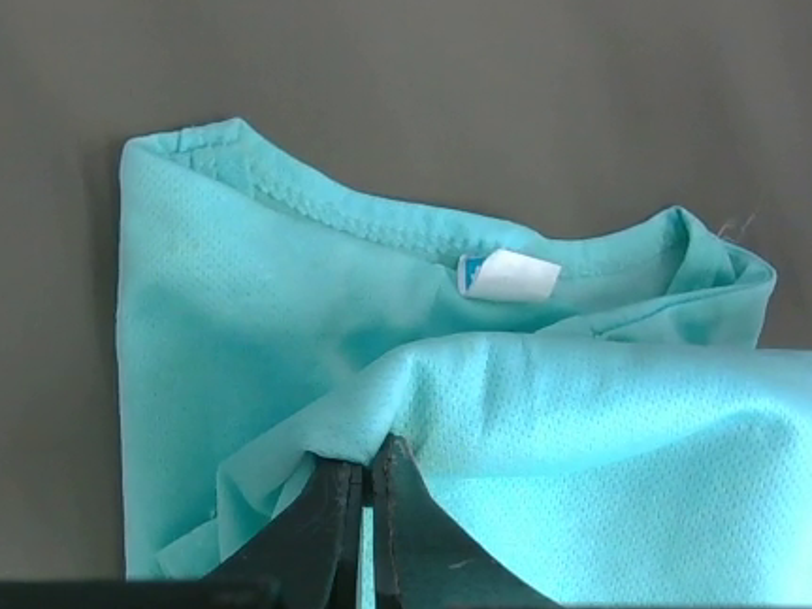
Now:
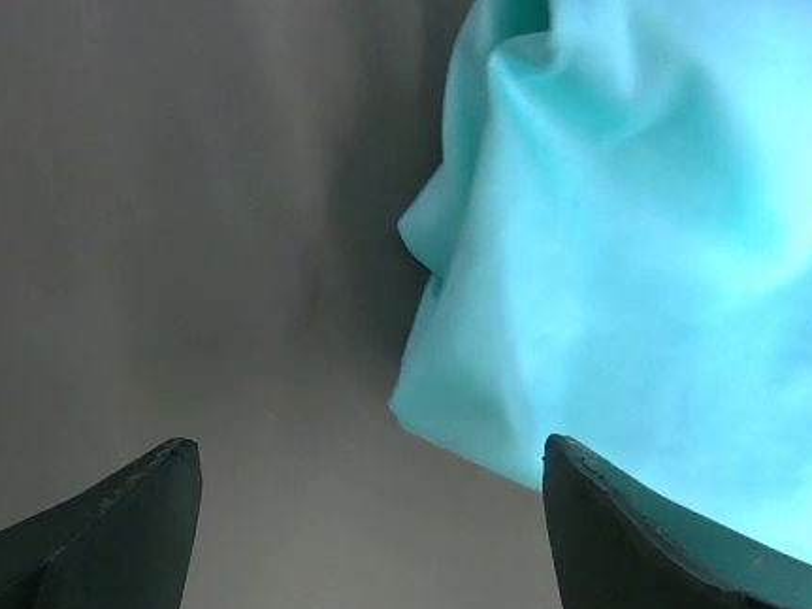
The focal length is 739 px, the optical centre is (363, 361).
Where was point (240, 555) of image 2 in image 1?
out of view
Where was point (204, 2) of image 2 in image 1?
out of view
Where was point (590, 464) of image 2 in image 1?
on the gripper
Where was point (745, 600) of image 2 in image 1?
on the gripper
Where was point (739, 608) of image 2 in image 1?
on the gripper
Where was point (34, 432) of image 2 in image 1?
out of view
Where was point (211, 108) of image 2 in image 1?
out of view
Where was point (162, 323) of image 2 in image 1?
out of view
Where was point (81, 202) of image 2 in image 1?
out of view
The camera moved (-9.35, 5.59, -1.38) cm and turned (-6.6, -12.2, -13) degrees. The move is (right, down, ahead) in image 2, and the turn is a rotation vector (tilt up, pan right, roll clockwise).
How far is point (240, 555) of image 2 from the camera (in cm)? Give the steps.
Match in image 1: out of view, so can't triangulate
Depth by eye ≈ 19.4 cm
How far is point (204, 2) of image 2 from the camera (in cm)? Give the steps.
Match in image 1: out of view, so can't triangulate
Depth by eye ≈ 16.7 cm
